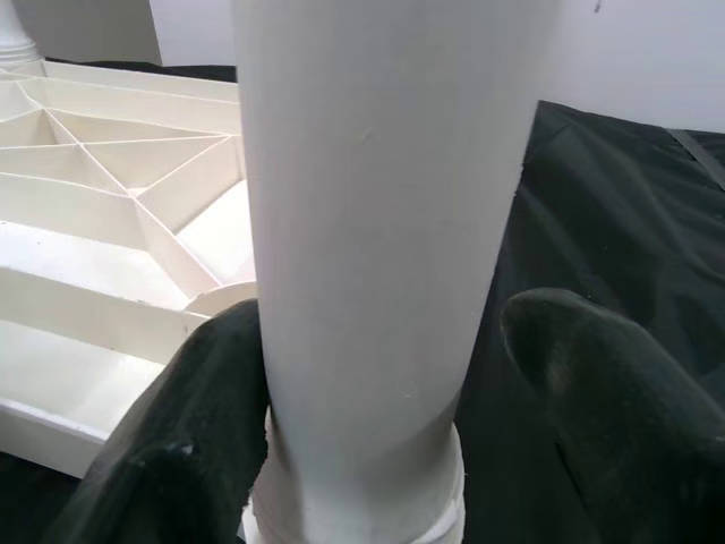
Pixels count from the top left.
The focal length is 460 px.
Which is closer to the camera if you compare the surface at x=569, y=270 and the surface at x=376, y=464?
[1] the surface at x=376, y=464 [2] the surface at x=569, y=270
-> 1
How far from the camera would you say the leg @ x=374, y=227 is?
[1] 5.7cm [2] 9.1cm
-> 1
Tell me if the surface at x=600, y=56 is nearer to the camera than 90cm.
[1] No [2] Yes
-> 2
